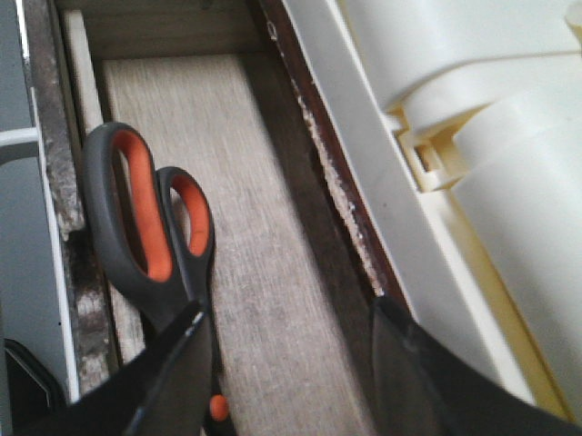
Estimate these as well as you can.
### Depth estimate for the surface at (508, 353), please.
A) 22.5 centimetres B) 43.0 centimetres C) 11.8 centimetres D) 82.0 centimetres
C

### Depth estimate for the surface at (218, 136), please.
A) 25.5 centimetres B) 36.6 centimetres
A

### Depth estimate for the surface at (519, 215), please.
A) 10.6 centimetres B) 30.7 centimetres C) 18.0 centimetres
A

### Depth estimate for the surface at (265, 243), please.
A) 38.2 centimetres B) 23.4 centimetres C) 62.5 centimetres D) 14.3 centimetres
B

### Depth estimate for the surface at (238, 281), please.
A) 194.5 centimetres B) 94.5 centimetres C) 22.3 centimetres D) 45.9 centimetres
C

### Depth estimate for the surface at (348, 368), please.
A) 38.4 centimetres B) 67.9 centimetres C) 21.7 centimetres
C

